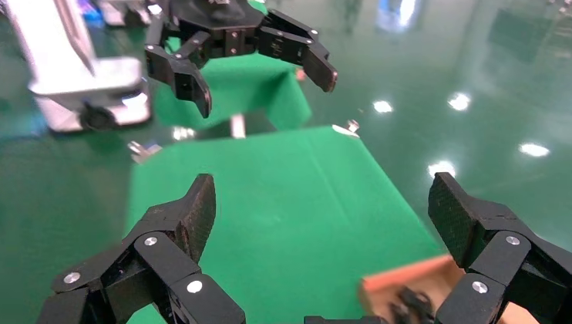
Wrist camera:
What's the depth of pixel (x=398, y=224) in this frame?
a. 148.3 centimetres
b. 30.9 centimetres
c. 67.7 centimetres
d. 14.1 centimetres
c
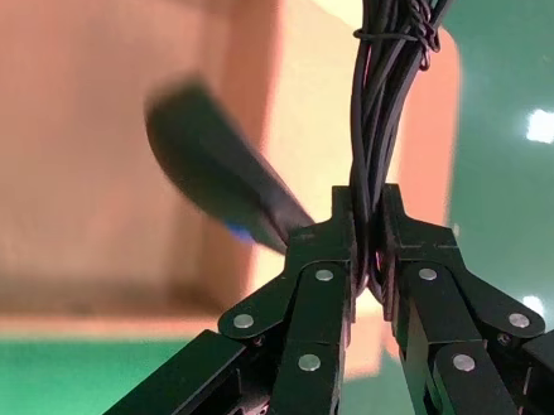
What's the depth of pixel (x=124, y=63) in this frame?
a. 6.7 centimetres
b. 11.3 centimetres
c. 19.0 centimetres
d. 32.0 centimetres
d
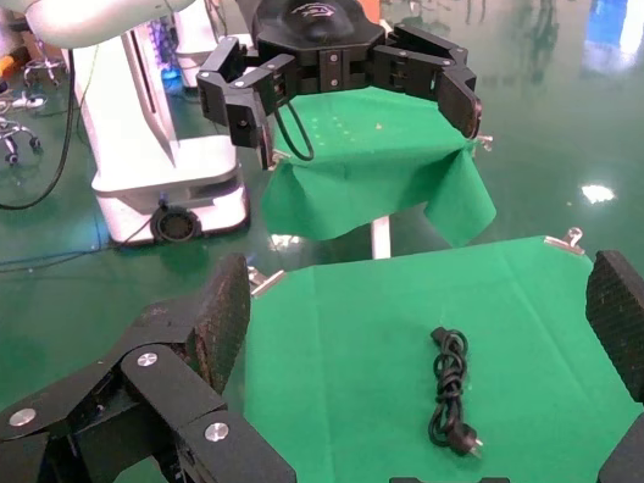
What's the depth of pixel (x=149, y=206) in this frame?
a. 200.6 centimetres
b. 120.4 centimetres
a
